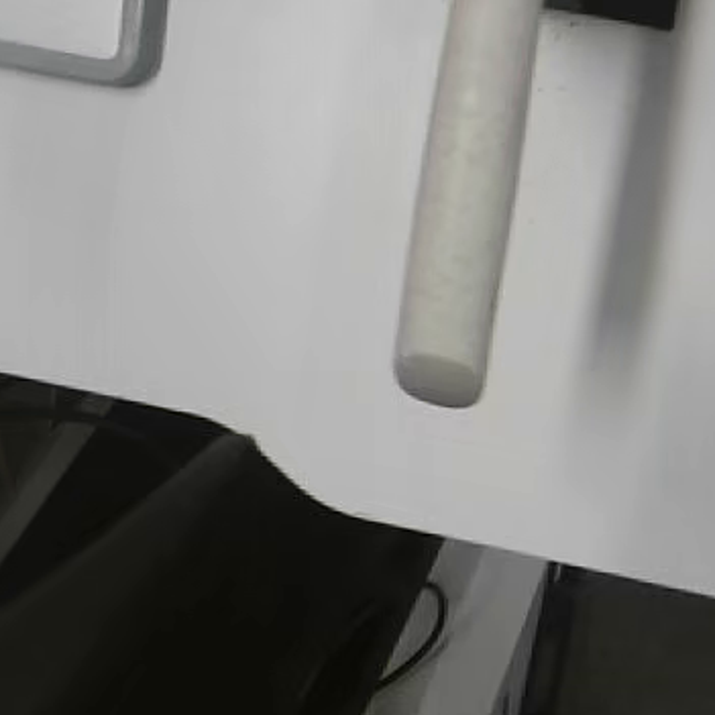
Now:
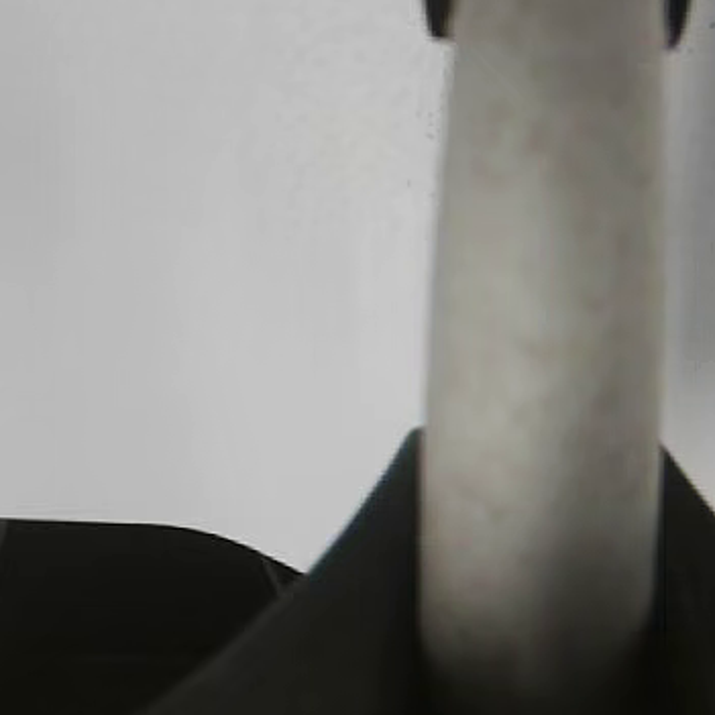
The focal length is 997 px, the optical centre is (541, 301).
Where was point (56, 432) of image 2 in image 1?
[149, 327]
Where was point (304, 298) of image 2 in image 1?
[352, 246]
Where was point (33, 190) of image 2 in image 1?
[202, 142]
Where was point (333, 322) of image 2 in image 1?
[366, 268]
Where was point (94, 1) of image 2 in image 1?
[282, 31]
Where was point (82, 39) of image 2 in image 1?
[267, 52]
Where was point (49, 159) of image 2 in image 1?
[220, 124]
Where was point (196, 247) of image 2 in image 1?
[292, 198]
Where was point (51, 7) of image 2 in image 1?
[256, 30]
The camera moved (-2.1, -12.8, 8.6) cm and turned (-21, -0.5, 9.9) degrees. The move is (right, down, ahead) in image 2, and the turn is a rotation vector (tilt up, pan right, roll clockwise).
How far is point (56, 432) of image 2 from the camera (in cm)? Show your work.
Same point in image 1: (149, 327)
Lens distortion: small
Without the rotation = (149, 327) rotated by (21, 0.5, -9.9) degrees = (119, 22)
Shift in y = 22 - 432 = -410 px
Pixels from centre = 22 - 301 = -279 px
Depth = (focal length * move down - pixels from centre * move ahead) / shift = (997 * (-12.8) - (-279) * 8.6) / (-410) = (-12761.6 - (-2399.4)) / (-410) = -10362.2 / (-410) = 25.3 cm
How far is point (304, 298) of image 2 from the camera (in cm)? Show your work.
Same point in image 1: (352, 246)
Lens distortion: small
Without the rotation = (352, 246) rotated by (21, 0.5, -9.9) degrees = (304, -106)
Shift in y = -106 - 298 = -404 px
Pixels from centre = -106 - 301 = -407 px
Depth = (focal length * move down - pixels from centre * move ahead) / shift = (997 * (-12.8) - (-407) * 8.6) / (-404) = (-12761.6 - (-3500.2)) / (-404) = -9261.4 / (-404) = 22.9 cm
